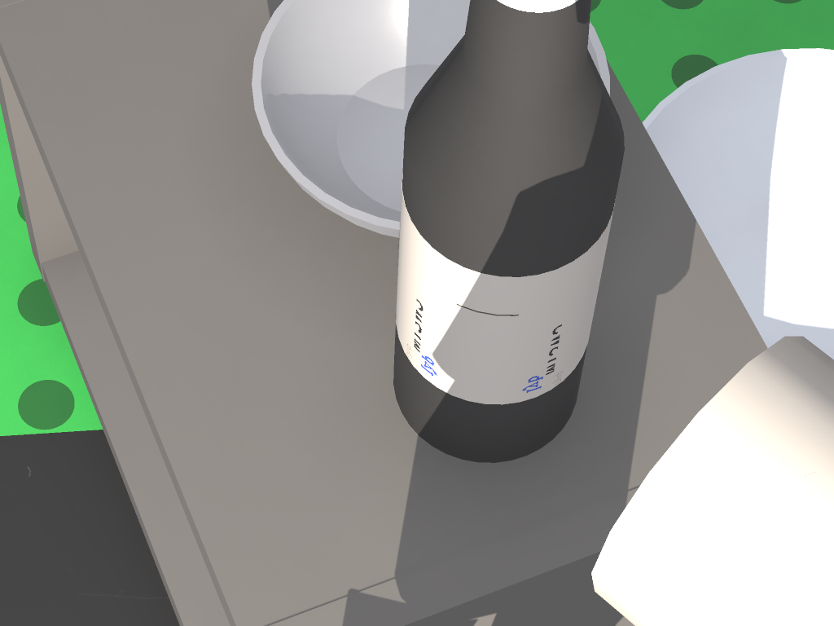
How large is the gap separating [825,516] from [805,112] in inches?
25.84

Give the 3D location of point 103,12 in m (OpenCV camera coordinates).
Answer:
(-0.110, -0.106, 0.820)

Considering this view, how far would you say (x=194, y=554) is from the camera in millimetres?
904

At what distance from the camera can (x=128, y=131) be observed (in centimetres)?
79.5

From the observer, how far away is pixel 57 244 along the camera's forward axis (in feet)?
3.150

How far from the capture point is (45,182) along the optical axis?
0.920 metres

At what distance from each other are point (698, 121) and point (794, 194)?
5.4 cm

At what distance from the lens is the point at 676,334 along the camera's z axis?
762 millimetres

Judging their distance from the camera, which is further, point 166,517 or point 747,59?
point 747,59

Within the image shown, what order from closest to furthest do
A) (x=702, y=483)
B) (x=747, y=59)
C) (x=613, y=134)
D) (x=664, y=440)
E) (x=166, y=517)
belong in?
(x=702, y=483), (x=613, y=134), (x=664, y=440), (x=166, y=517), (x=747, y=59)

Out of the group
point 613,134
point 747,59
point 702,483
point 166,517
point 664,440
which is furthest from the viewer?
point 747,59

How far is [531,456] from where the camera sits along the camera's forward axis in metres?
0.738

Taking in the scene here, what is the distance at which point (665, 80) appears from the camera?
3.418 ft

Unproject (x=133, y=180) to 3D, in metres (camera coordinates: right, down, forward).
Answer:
(-0.096, -0.045, 0.785)

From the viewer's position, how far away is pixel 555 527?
2.380 ft

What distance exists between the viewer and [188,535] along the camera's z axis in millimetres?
908

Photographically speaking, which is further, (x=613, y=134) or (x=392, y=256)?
(x=392, y=256)

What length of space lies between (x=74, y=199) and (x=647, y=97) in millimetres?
341

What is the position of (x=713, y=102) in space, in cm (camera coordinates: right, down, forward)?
(12.8, -9.1, 100.0)

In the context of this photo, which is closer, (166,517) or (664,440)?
(664,440)

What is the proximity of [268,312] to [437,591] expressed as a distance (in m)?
0.112

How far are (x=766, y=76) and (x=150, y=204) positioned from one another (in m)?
0.335

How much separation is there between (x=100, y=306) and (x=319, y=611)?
28.4cm
